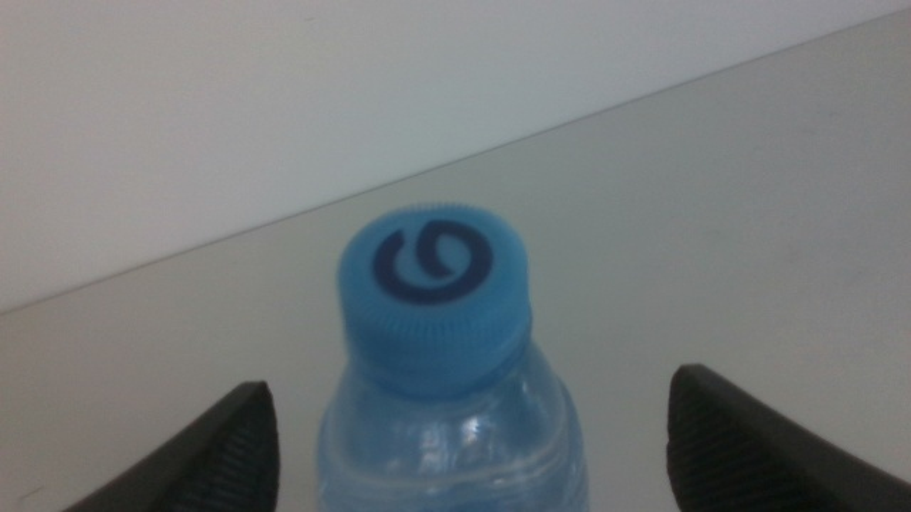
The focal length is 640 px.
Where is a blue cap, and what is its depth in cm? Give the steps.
Pixel: (434, 268)
Opposite edges: (342, 308), (526, 293)
Apparent size = sqrt((526 - 342)**2 + (308 - 293)**2) = 185 px
Physical size ~ 9.3 cm
Distance from the camera = focal length * physical size / apparent size = 640 * 9.3 / 185 = 32.2 cm
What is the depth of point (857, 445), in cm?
25.3
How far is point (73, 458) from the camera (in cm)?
26.3
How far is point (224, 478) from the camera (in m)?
0.095
